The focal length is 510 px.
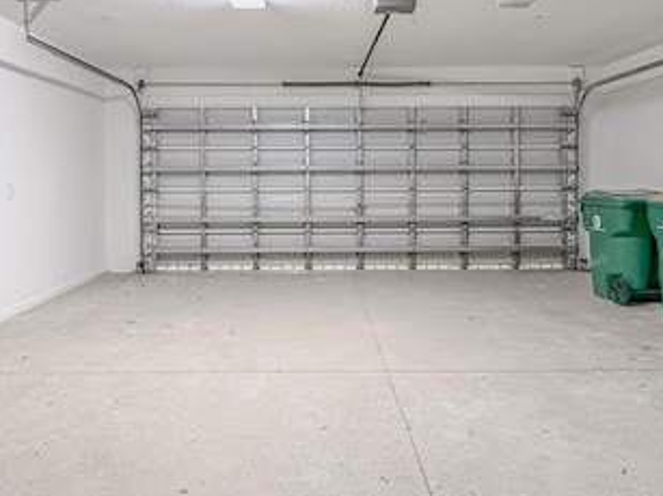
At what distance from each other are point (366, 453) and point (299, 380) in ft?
2.88

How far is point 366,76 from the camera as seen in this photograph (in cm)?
652

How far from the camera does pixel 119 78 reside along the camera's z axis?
611 centimetres

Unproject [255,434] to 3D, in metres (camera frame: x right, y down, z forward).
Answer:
(-0.36, 0.86, 2.58)

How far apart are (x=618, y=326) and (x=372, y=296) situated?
7.34 ft

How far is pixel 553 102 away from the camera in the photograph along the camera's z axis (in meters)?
6.60

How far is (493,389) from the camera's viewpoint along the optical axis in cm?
310

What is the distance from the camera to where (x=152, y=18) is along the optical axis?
415cm

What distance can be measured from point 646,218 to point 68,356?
501cm

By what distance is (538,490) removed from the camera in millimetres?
2170

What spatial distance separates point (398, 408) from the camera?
112 inches

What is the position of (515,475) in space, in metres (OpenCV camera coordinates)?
(0.76, 0.91, 2.27)

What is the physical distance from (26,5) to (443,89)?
15.8 feet

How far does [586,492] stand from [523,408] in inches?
27.8

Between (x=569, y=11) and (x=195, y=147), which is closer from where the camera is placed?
(x=569, y=11)

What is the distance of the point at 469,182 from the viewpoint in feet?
21.9

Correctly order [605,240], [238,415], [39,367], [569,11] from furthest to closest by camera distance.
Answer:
[605,240] → [569,11] → [39,367] → [238,415]

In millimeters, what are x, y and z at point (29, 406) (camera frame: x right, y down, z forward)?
(-1632, 820, 2870)

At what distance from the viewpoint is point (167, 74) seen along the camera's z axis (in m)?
6.35

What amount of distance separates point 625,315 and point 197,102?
5378 mm

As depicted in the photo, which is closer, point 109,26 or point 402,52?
point 109,26

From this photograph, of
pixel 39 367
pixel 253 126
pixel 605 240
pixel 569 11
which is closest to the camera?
pixel 39 367

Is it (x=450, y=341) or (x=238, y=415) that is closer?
(x=238, y=415)
